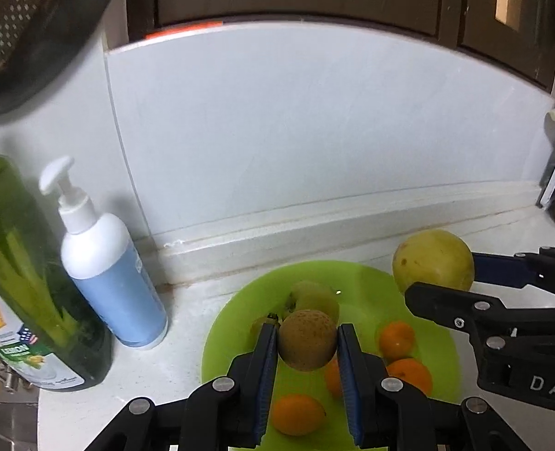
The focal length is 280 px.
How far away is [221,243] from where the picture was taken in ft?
0.953

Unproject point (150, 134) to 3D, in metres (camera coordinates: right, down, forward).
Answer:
(-0.110, -0.081, 0.217)

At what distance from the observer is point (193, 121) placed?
22.3 cm

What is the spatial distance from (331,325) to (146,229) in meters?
0.229

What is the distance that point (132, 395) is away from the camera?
0.651 feet

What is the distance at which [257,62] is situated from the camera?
0.207 m

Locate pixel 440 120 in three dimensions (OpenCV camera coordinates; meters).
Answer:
(0.189, -0.133, 0.281)

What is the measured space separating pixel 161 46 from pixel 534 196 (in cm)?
68.2

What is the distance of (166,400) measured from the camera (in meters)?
0.197

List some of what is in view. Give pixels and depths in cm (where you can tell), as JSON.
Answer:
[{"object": "small brown round fruit", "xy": [308, 339], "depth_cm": 10.2}, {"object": "green dish-soap bottle", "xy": [12, 279]}, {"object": "white-and-blue pump bottle", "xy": [110, 270], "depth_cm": 17.4}, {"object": "lime-green plate", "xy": [237, 329], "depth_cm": 23.7}, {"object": "yellowish fruit", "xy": [315, 297], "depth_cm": 22.1}]

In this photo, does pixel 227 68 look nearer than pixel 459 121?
Yes

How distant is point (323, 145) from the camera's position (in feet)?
0.889

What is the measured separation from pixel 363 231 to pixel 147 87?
28.2cm

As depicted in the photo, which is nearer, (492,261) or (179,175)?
(492,261)

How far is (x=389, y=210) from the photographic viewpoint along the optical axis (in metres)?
0.328

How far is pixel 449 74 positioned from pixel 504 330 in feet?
0.961

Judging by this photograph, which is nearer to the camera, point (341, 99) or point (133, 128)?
point (133, 128)

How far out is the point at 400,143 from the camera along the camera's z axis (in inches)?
11.41
